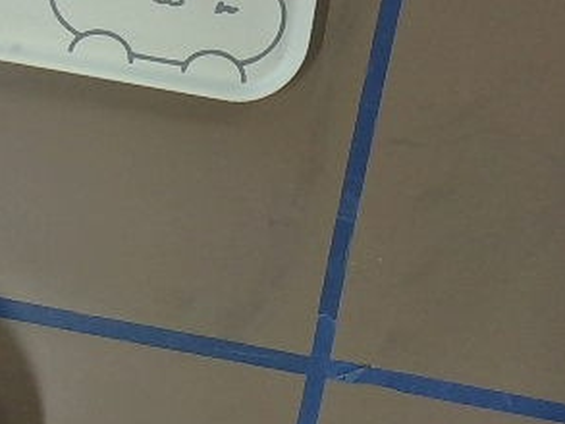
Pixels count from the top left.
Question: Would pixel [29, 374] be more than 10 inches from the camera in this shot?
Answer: Yes

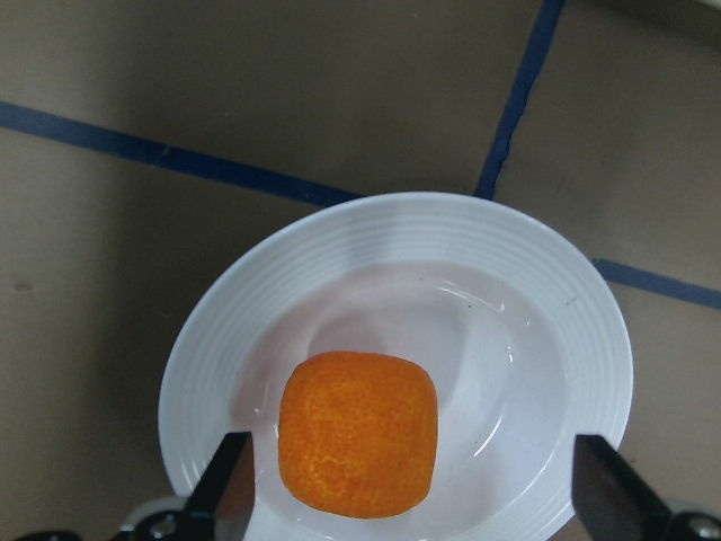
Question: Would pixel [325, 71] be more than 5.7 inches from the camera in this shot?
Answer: Yes

